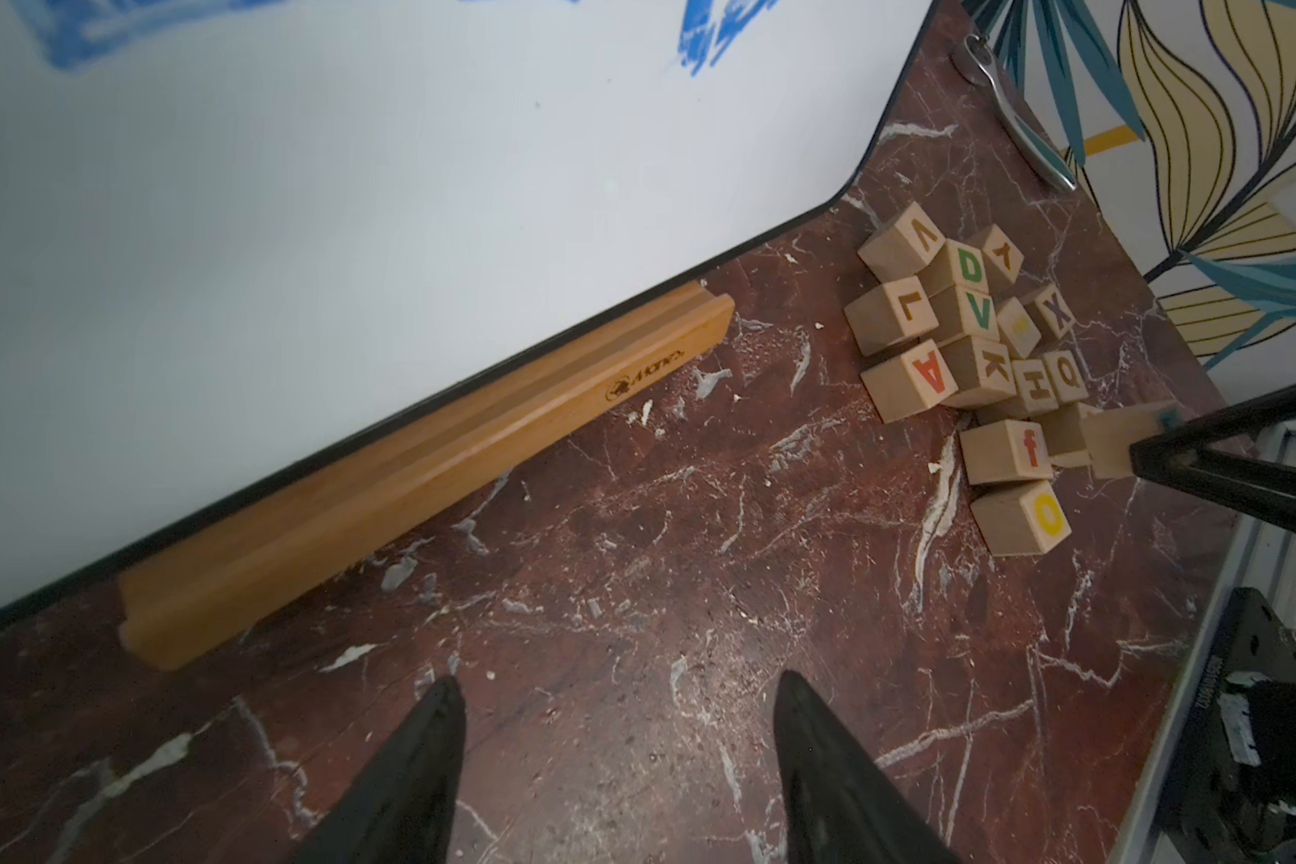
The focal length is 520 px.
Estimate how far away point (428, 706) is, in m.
0.08
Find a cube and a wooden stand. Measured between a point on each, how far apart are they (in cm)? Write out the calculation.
Cube: at (912, 379), depth ~ 26.9 cm
Wooden stand: at (217, 581), depth ~ 11.8 cm
Difference in the image plane ~ 25.1 cm
Depth difference = 26.9 - 11.8 = 15.1 cm
Distance = sqrt(difference in the image plane**2 + depth difference**2) = sqrt(25.1**2 + 15.1**2) = 29.3 cm
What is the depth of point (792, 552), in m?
0.25
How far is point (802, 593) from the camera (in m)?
0.24
